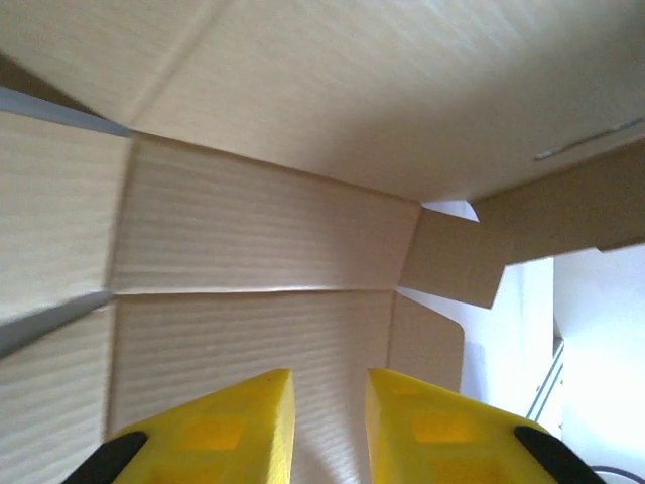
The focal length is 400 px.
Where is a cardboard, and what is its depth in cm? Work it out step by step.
Pixel: (61, 180)
Opposite edges: (65, 126), (65, 299)
Span in pixels = 299 - 126 = 173 px
True span ≈ 4.6 cm
Depth = focal length · true span / span in pixels = 400 · 4.6 / 173 = 10.6 cm
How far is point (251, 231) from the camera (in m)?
0.15
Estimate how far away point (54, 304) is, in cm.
10.5
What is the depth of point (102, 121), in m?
0.11
